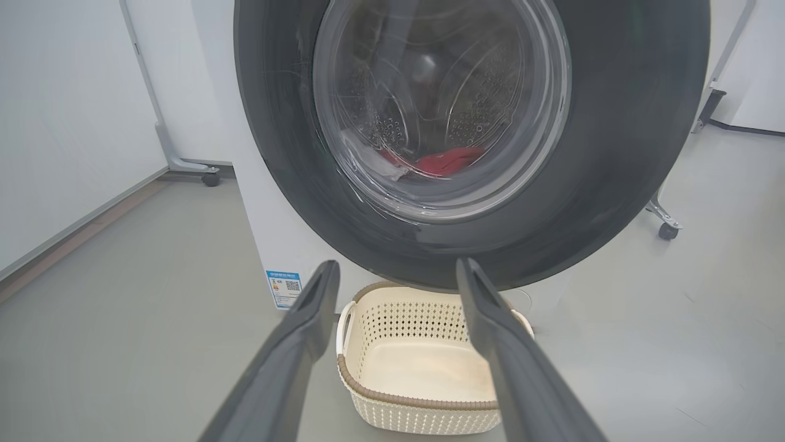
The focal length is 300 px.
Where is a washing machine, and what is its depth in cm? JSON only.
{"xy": [454, 129], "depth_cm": 43.6}
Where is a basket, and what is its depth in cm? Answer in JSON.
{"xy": [413, 369], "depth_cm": 52.1}
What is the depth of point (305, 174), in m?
0.42
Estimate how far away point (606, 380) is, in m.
0.52
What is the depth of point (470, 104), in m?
0.41
